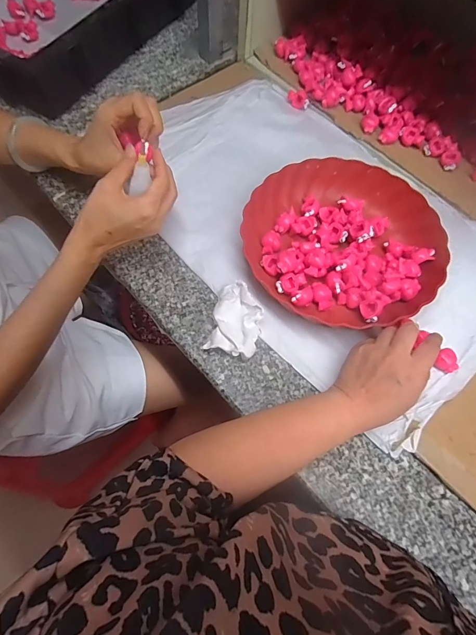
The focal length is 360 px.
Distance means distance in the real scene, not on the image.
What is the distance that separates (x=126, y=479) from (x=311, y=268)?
0.30 metres

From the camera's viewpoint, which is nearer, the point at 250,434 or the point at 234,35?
the point at 250,434

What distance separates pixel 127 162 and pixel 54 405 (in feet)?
1.18

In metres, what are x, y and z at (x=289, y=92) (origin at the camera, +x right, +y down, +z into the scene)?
(0.084, -0.371, 0.601)

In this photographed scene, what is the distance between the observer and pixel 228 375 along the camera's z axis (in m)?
0.42

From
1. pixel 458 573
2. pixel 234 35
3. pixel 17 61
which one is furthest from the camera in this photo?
pixel 234 35

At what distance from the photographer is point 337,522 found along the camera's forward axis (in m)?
0.28

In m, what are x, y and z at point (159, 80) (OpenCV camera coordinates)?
(-0.132, -0.401, 0.614)

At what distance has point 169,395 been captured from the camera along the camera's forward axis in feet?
2.03

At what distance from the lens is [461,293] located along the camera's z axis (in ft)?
1.50

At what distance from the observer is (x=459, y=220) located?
1.670 ft

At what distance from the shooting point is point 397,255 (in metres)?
0.47

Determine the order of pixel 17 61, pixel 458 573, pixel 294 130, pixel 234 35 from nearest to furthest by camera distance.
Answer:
pixel 458 573, pixel 17 61, pixel 294 130, pixel 234 35

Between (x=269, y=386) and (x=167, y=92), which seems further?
(x=167, y=92)

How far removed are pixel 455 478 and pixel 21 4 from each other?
962mm

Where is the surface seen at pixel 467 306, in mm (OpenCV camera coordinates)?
(285, -14, 452)

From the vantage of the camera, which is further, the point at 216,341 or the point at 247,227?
the point at 247,227

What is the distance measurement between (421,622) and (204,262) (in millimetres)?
391

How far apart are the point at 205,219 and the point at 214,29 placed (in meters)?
0.36

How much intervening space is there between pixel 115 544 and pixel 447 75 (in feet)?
2.73

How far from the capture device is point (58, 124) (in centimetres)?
55.5

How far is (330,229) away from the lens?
48.3 centimetres

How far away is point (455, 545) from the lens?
36.2 centimetres
